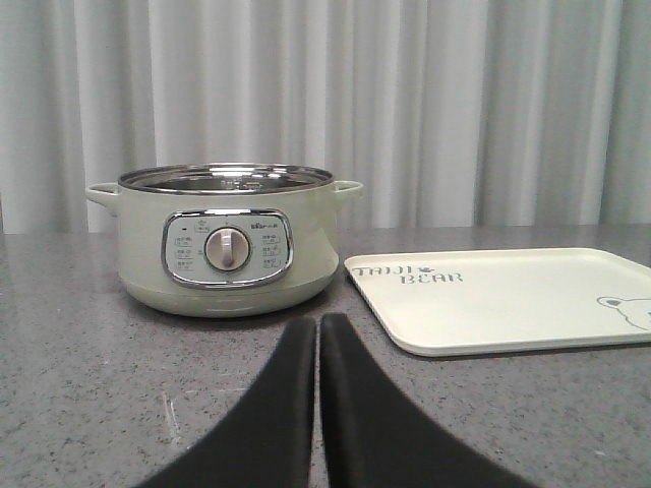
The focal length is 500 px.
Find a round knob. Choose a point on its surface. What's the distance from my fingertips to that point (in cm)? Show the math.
Where the fingertips would meet: pixel (314, 348), depth ~ 12.0 cm
Round knob: pixel (228, 249), depth ~ 44.2 cm
Ahead = object depth - fingertip depth = 44.2 - 12.0 = 32.2 cm
Right of the fingertips ~ -7.5 cm
Down from the fingertips ~ -0.7 cm
Total distance = sqrt(ahead**2 + right**2 + down**2) = sqrt(32.2**2 + (-7.5)**2 + (-0.7)**2) = 33.1 cm
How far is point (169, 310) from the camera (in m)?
0.490
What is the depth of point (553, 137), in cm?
92.5
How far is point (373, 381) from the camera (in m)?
0.086
